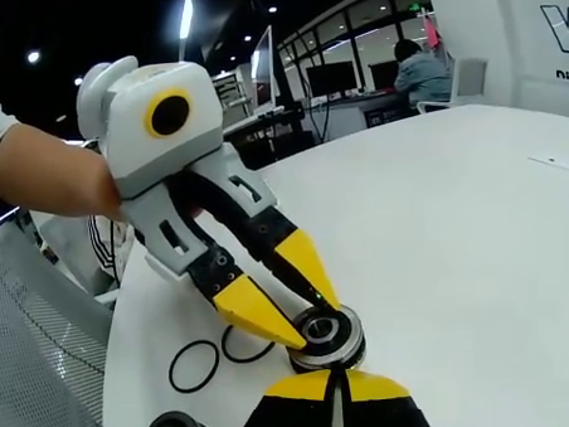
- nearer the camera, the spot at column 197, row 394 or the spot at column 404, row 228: the spot at column 197, row 394
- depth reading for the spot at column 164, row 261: 12.5 cm
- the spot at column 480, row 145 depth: 35.6 cm
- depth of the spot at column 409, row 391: 9.2 cm
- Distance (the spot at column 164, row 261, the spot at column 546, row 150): 52.1 cm
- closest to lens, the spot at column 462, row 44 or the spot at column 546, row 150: the spot at column 546, row 150
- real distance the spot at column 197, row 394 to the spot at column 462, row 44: 239.8 cm
